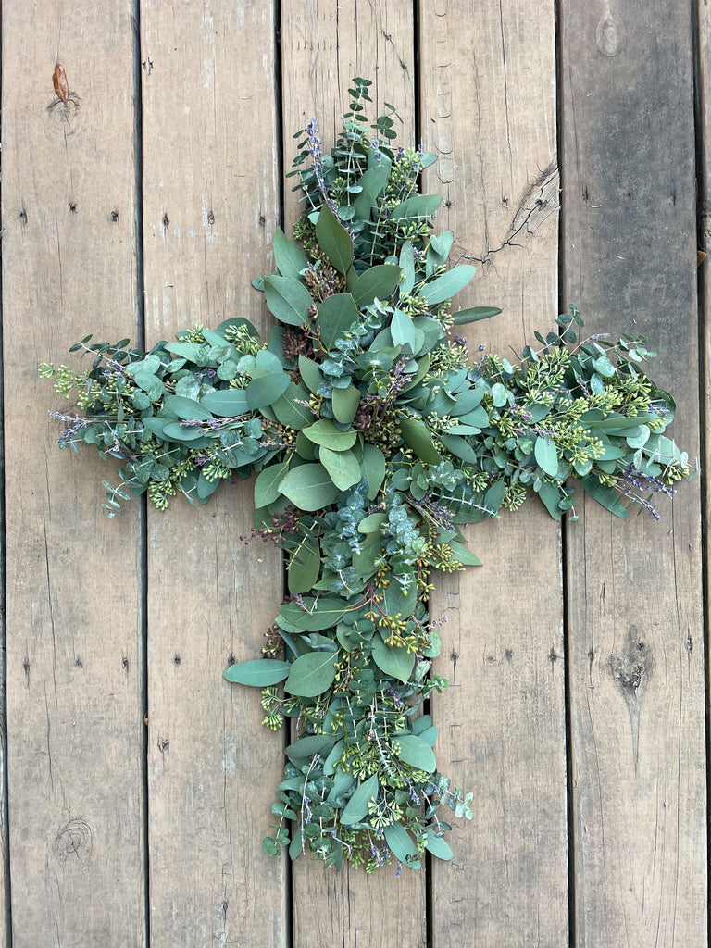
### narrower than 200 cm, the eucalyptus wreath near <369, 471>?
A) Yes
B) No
A

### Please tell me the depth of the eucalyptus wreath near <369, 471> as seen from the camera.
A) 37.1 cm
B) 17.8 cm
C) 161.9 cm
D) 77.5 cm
D

